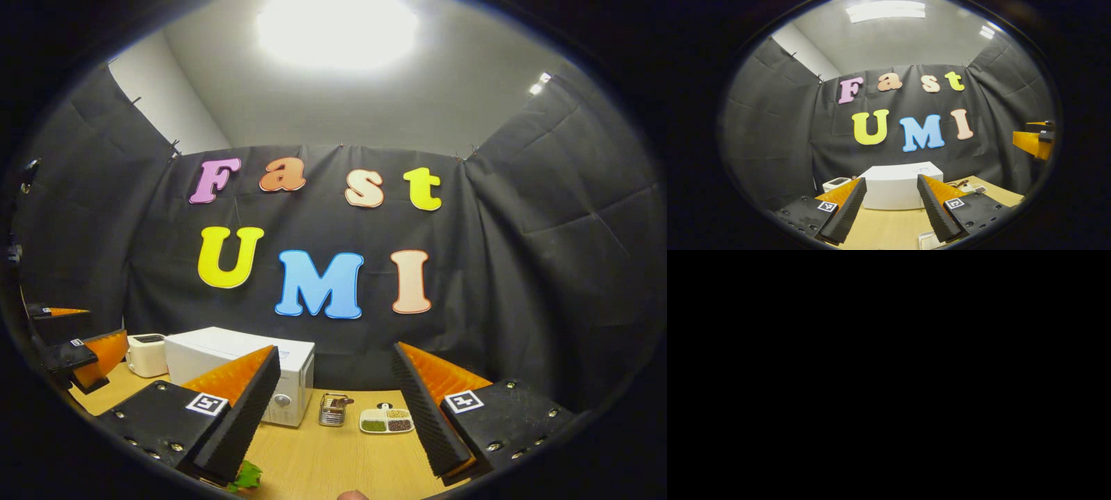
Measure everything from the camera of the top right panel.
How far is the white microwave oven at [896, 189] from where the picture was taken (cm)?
About 46.3 cm.
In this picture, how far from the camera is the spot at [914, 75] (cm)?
About 106.2 cm.
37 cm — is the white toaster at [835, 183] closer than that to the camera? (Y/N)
N.
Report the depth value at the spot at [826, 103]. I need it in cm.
About 110.4 cm.
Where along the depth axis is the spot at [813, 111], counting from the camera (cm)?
About 106.8 cm.
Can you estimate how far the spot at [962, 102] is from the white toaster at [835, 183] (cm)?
About 135.4 cm.
